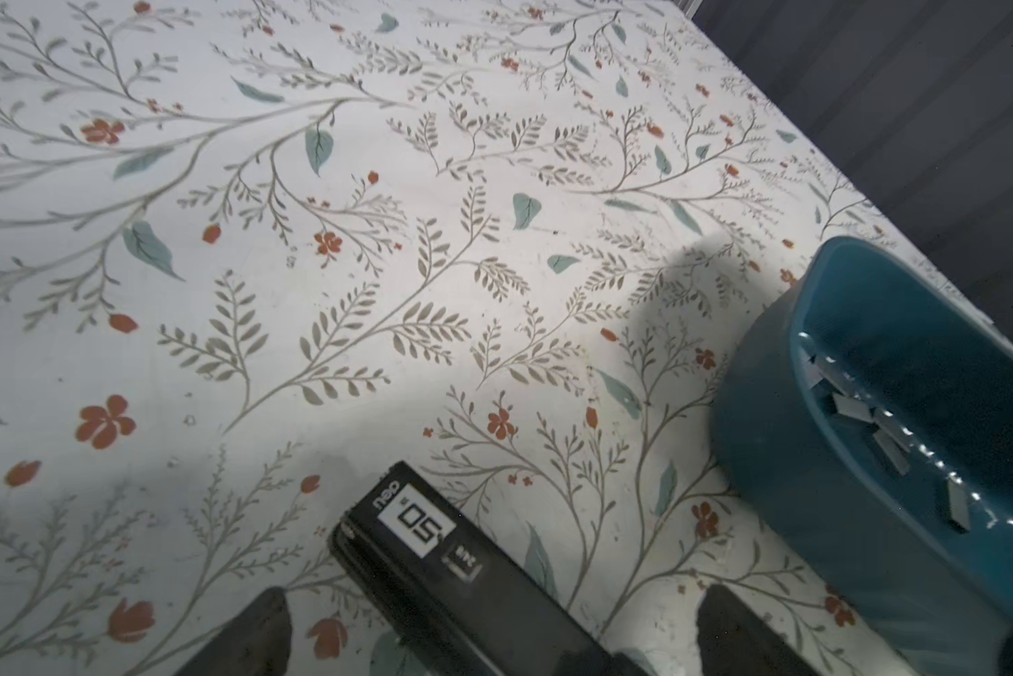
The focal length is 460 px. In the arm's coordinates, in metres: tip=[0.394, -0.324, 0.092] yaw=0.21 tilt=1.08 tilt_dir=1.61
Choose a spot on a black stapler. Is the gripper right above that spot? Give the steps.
Black stapler: pixel (474, 598)
Going straight down, the gripper lands at: (446, 630)
Gap right in the picture ~ 0.008 m
Gap up in the picture ~ 0.007 m
Picture right, in the arm's axes = (cos(yaw), sin(yaw)) = (cos(0.21), sin(0.21)) = (0.978, 0.208)
Picture up, in the arm's axes = (-sin(yaw), cos(yaw)) = (-0.208, 0.978)
Move = gap right * picture right + gap up * picture up = 0.008 * (0.978, 0.208) + 0.007 * (-0.208, 0.978) = (0.006, 0.009) m
New position = tip + move = (0.394, -0.324) + (0.006, 0.009) = (0.400, -0.315) m
Length of the move = sqrt(0.006**2 + 0.009**2) = 0.011 m
Lined up (within 0.02 m)? 0.011 < 0.02, so yes
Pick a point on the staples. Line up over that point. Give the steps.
Staples: pixel (894, 457)
Going straight down, the gripper lands at: (446, 630)
Gap right in the picture ~ 0.267 m
Gap up in the picture ~ 0.085 m
Picture right, in the arm's axes = (cos(yaw), sin(yaw)) = (cos(0.21), sin(0.21)) = (0.978, 0.208)
Picture up, in the arm's axes = (-sin(yaw), cos(yaw)) = (-0.208, 0.978)
Move = gap right * picture right + gap up * picture up = 0.267 * (0.978, 0.208) + 0.085 * (-0.208, 0.978) = (0.243, 0.139) m
New position = tip + move = (0.394, -0.324) + (0.243, 0.139) = (0.637, -0.185) m
Length of the move = sqrt(0.243**2 + 0.139**2) = 0.280 m
Already lined up (within 0.02 m)? 0.280 >= 0.02, so no
